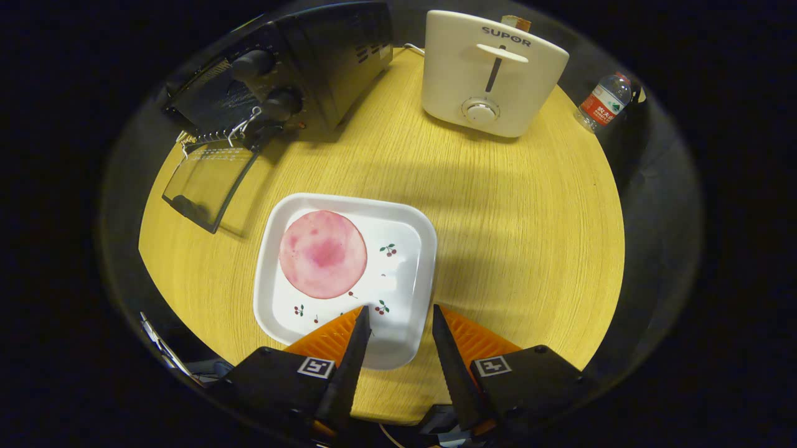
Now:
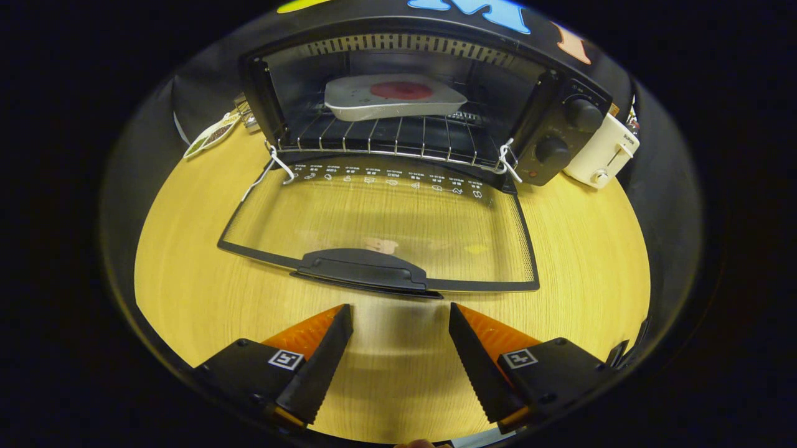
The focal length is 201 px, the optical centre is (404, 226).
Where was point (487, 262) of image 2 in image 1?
[246, 201]
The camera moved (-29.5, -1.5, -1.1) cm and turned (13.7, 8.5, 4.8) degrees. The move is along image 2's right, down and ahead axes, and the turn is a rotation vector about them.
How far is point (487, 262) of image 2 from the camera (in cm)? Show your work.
Match in image 1: (246, 201)
Lens distortion: too large to triangulate
Estimated depth ≈ 16.8 cm
